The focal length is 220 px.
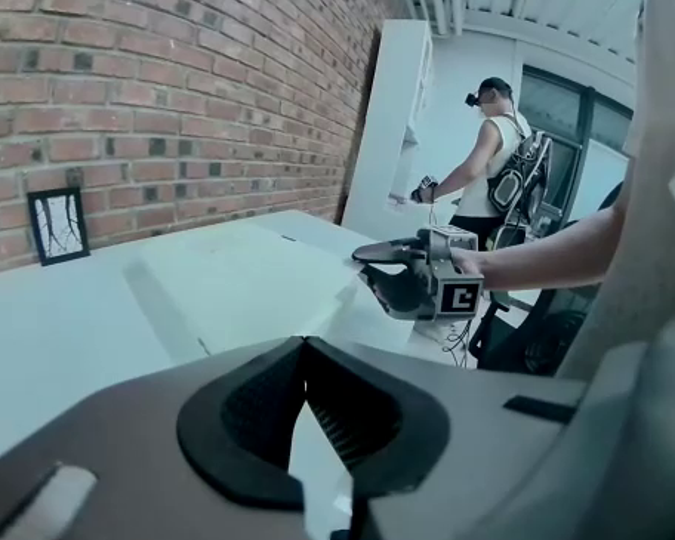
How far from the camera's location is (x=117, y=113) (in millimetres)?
254

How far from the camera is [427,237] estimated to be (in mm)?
337

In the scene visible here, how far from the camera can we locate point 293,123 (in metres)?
0.758

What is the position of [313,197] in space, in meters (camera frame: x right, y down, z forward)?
(-0.125, -0.386, 1.143)

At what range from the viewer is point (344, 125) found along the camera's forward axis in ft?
3.616

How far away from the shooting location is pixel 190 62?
32.2 cm

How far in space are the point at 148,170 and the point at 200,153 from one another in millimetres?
157

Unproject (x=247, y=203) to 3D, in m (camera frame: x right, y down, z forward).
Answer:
(-0.324, -0.239, 0.743)

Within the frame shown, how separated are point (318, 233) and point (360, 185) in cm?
71.4

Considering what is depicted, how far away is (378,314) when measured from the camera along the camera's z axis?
467mm

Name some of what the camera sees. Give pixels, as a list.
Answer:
- person [480,172]
- folder [243,283]

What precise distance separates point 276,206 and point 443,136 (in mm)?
2114

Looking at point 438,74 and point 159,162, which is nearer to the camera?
point 159,162

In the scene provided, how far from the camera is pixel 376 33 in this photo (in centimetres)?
96.4

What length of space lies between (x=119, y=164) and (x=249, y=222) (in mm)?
444

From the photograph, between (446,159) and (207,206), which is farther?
(446,159)

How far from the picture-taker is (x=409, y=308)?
320 millimetres

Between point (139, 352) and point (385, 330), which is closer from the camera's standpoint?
point (139, 352)
